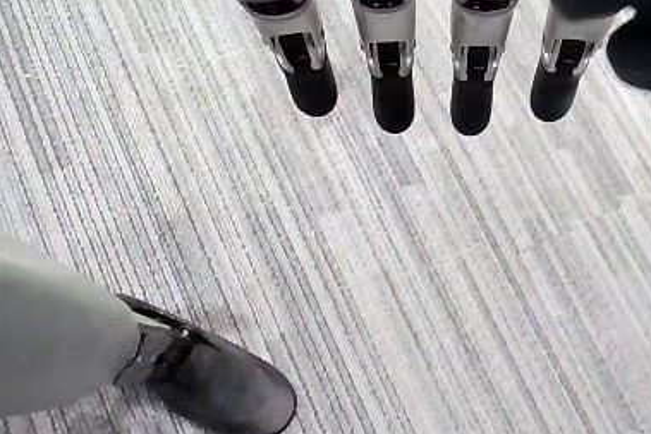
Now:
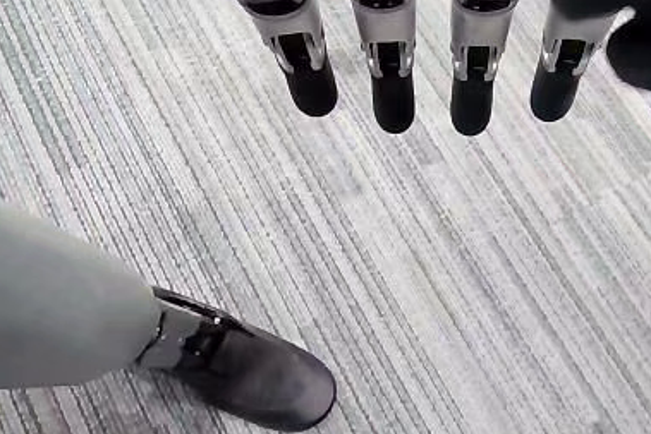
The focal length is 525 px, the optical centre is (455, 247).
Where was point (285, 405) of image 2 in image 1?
[246, 417]
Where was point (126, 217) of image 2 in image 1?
[104, 221]
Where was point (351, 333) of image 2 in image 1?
[316, 349]
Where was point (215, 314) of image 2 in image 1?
[184, 326]
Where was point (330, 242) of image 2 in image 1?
[304, 258]
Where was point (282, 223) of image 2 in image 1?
[258, 236]
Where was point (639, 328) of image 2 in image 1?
[593, 359]
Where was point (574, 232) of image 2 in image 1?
[541, 262]
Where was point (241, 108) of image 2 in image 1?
[227, 118]
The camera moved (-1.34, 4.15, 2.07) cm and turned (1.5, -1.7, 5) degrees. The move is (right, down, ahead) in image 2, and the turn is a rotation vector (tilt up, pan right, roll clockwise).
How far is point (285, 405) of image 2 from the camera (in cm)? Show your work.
Same point in image 1: (246, 417)
Lens distortion: small
With the camera's turn undone = (246, 417) rotated by (-1.5, 1.7, -5) degrees = (278, 447)
Shift in y = 447 - 405 = 42 px
Pixels from centre = 447 - 247 = 200 px
Depth = (focal length · move down - pixels from centre · move ahead) / shift = (525 · 4.15 - 200 · 2.07) / 42 = (2178.75 - 414) / 42 = 1764.75 / 42 = 42.0 cm
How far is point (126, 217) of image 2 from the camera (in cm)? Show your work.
Same point in image 1: (104, 221)
Lens distortion: small
With the camera's turn undone = (104, 221) rotated by (-1.5, 1.7, -5) degrees = (126, 265)
Shift in y = 265 - 217 = 48 px
Pixels from centre = 265 - 247 = 18 px
Depth = (focal length · move down - pixels from centre · move ahead) / shift = (525 · 4.15 - 18 · 2.07) / 48 = (2178.75 - 37.26) / 48 = 2141.49 / 48 = 44.6 cm
